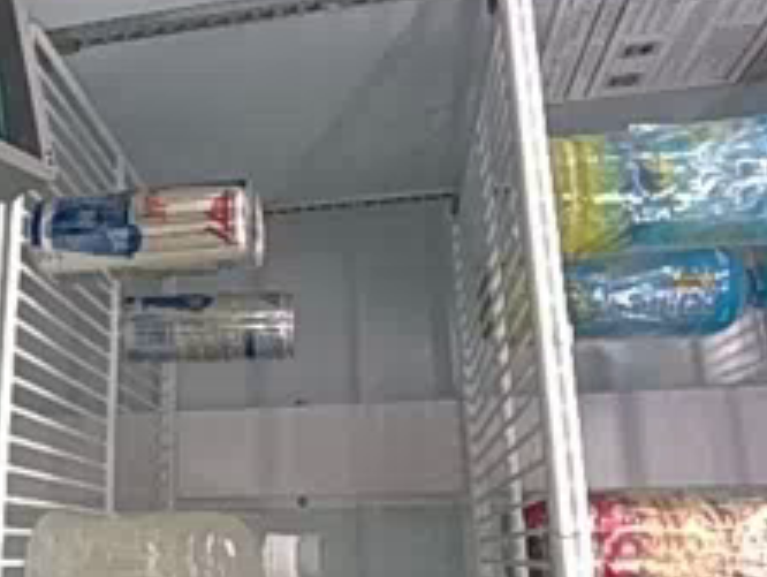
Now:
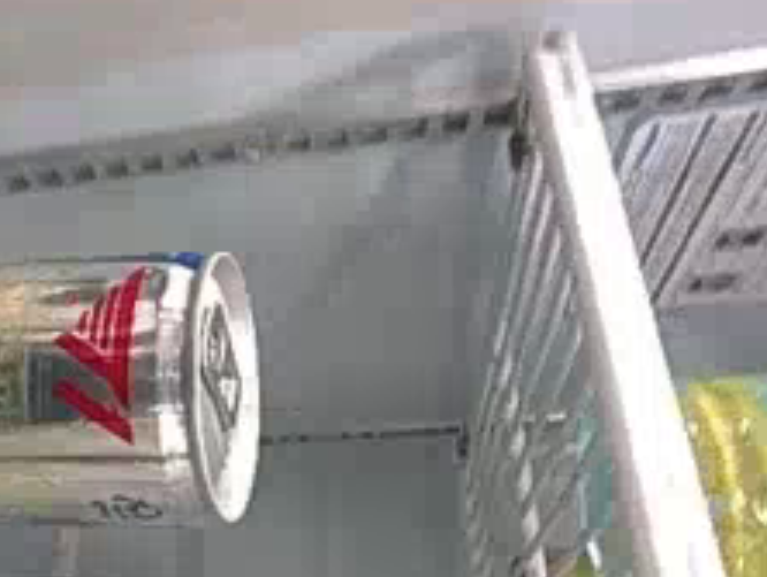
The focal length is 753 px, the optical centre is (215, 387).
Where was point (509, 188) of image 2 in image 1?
[487, 26]
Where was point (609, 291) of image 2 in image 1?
[523, 92]
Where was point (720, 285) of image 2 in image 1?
[628, 81]
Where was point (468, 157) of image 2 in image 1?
[464, 4]
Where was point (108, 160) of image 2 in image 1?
[239, 11]
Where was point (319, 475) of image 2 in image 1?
[350, 234]
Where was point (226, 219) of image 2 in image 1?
[307, 47]
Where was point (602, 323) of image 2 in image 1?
[518, 108]
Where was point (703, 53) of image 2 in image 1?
out of view
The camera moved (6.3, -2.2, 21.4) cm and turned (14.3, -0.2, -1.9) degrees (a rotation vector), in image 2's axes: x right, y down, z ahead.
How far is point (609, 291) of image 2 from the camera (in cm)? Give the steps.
In image 1: (523, 92)
Lens distortion: small
Corrected for the turn = (523, 92) rotated by (-14.3, 0.2, 1.9) degrees = (513, 303)
Disparity in x = 513 − 609 = -96 px
Pixels from centre = 513 − 215 = 298 px
Depth = (focal length × move right − pixels from centre × move ahead) ÷ disparity = (753 × 6.3 − 298 × 21.4) ÷ (-96) = (4743.9 − 6377.2) ÷ (-96) = -1633.3 ÷ (-96) = 17.0 cm
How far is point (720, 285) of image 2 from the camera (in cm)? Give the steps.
In image 1: (628, 81)
Lens distortion: small
Corrected for the turn = (628, 81) rotated by (-14.3, 0.2, 1.9) degrees = (612, 296)
Disparity in x = 612 − 720 = -108 px
Pixels from centre = 612 − 215 = 397 px
Depth = (focal length × move right − pixels from centre × move ahead) ÷ disparity = (753 × 6.3 − 397 × 21.4) ÷ (-108) = (4743.9 − 8495.8) ÷ (-108) = -3751.9 ÷ (-108) = 34.7 cm
